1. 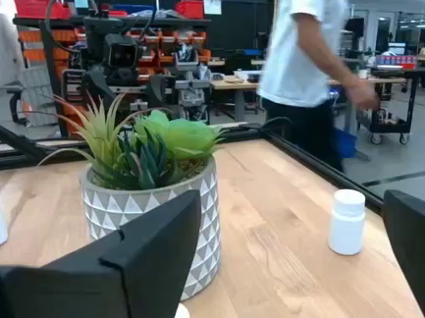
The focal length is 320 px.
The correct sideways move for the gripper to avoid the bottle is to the left.
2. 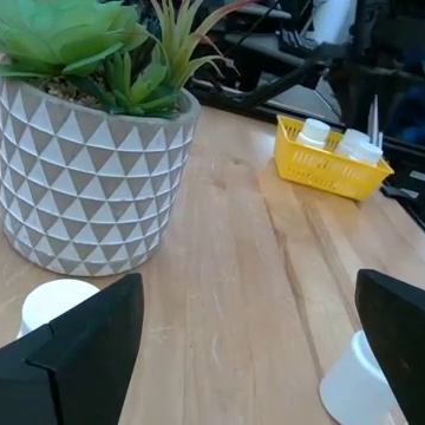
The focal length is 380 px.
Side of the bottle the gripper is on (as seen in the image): left
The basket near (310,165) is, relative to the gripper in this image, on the right.
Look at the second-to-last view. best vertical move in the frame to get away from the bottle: up
